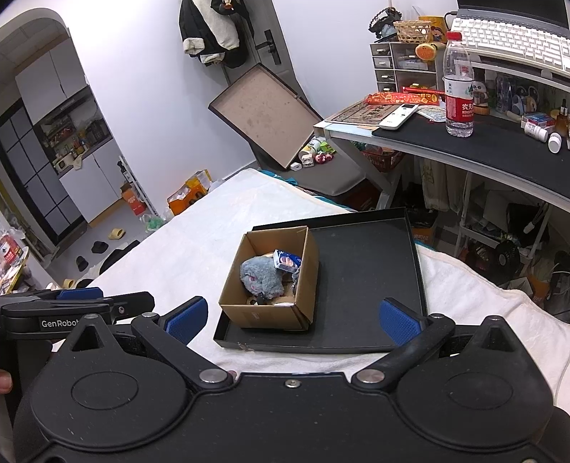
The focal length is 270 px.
Determine whether the point at (207, 296) is located at a distance greater than 16in from the camera.
A: Yes B: No
A: Yes
Which is at less depth: the point at (165, 295) or the plush at (260, 276)?
A: the plush at (260, 276) B: the point at (165, 295)
A: the plush at (260, 276)
The point at (360, 298) to the plush at (260, 276), how far?
A: 22.2in B: 8.2in C: 36.5in D: 13.5in
B: 8.2in
Which sits closer to the camera, the point at (468, 315) or the point at (168, 111), in this frame?
A: the point at (168, 111) B: the point at (468, 315)
B: the point at (468, 315)
What's nearer the camera in this picture, the point at (360, 298) or the point at (204, 269)?
A: the point at (204, 269) B: the point at (360, 298)
B: the point at (360, 298)
How far is the point at (90, 228) from where the picture was taken?
A: 220.9in B: 147.9in C: 99.0in D: 329.9in
C: 99.0in
